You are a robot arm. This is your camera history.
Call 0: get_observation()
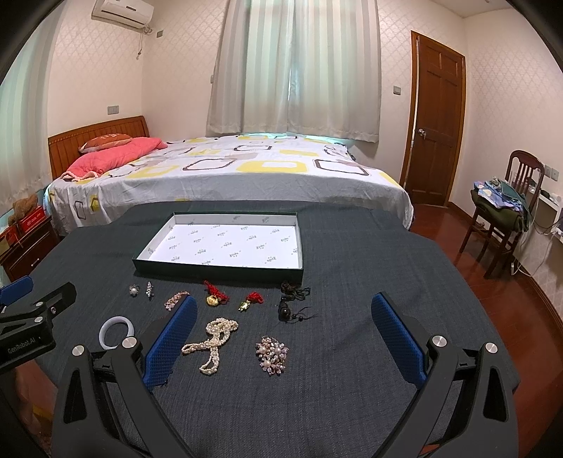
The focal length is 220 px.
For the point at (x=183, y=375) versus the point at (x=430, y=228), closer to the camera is the point at (x=183, y=375).
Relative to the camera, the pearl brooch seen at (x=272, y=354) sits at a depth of 236 millimeters.
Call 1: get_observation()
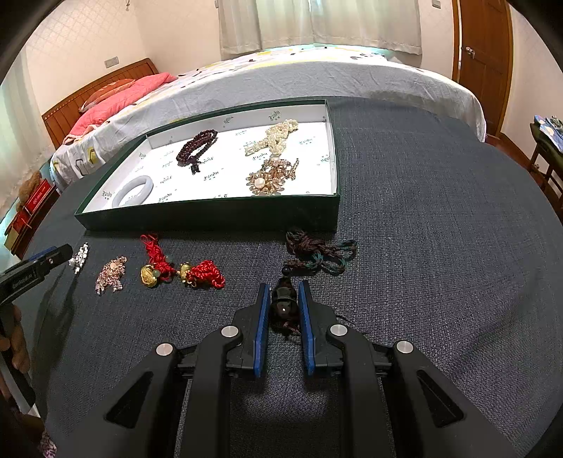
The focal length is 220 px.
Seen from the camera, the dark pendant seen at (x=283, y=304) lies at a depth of 111 millimeters.
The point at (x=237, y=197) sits 136 millimeters from the camera.
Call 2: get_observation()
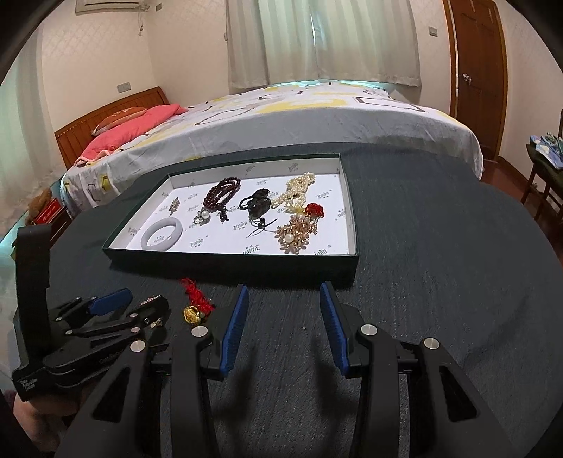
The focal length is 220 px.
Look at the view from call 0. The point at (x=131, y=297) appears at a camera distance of 304 millimeters.
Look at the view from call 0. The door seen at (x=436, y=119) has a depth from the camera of 1644 millimeters.
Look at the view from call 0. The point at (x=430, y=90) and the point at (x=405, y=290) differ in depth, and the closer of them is the point at (x=405, y=290).
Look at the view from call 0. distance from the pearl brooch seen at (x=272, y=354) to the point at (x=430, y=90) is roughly 2603 millimeters
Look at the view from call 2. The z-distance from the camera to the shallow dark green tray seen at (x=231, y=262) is 186 millimeters.
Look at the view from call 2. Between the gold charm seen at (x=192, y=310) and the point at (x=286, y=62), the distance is 1900 millimeters.
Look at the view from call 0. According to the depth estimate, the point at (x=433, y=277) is 370 millimeters from the camera.
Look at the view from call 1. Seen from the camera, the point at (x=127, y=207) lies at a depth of 157 millimeters.
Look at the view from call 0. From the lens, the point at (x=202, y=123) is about 1883 millimeters away.
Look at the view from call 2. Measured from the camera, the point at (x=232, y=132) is 527 millimeters away.
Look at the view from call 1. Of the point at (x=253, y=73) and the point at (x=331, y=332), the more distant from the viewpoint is the point at (x=253, y=73).
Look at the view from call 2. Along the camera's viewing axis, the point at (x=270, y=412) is 112 millimeters out.
